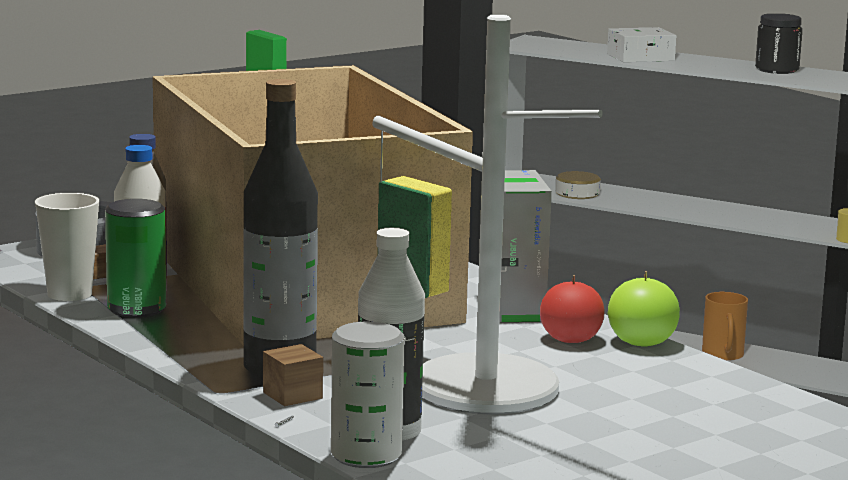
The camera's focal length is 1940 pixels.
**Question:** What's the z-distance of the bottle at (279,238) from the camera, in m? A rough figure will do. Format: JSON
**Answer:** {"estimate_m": 2.0}

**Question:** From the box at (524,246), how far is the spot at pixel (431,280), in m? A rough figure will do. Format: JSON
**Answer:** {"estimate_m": 0.2}

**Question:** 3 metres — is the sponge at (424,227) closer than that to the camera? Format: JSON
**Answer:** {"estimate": true}

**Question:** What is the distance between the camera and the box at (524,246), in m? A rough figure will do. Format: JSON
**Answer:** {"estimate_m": 2.2}

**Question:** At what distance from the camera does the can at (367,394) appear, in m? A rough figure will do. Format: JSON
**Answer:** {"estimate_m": 1.7}

